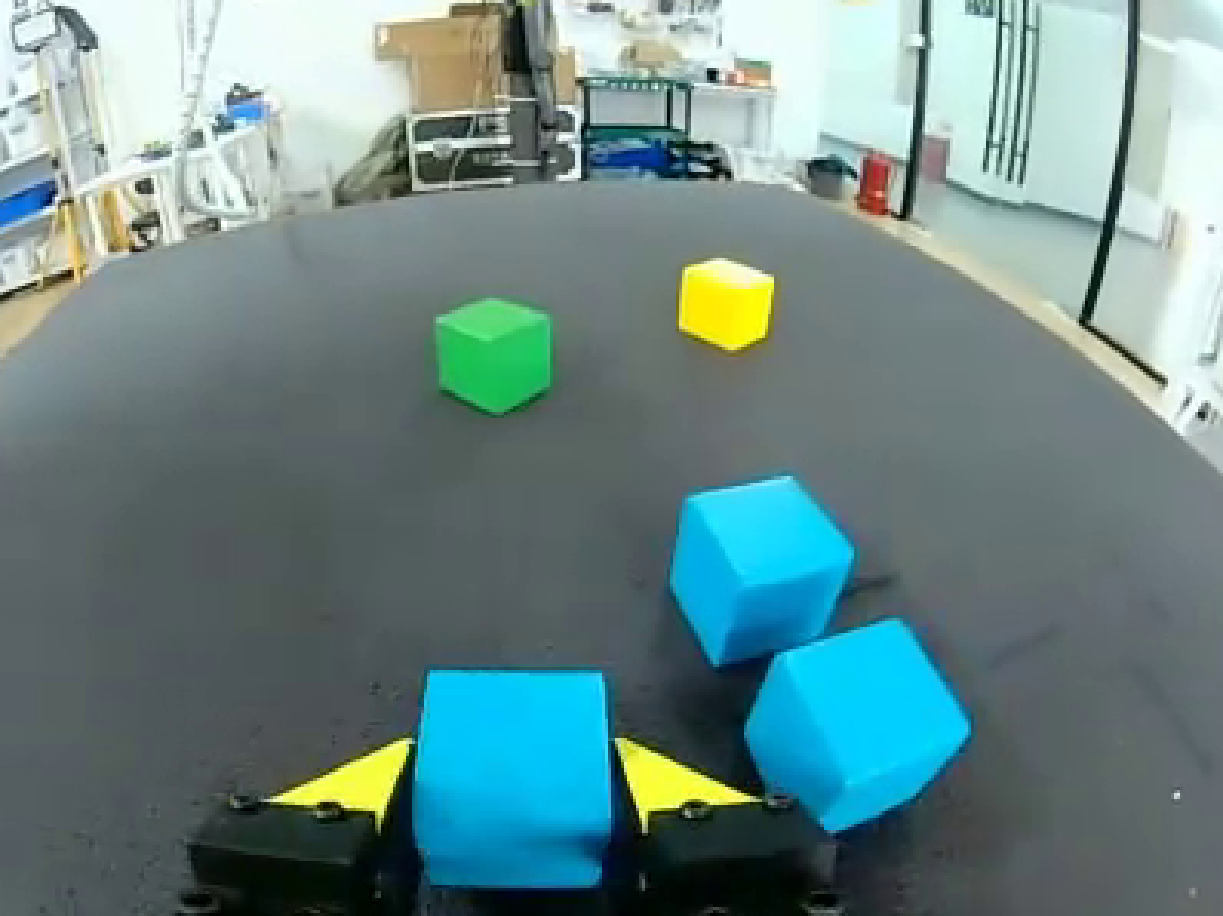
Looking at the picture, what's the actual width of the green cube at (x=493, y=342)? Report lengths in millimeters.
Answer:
40
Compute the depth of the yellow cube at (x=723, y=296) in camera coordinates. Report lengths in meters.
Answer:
0.259
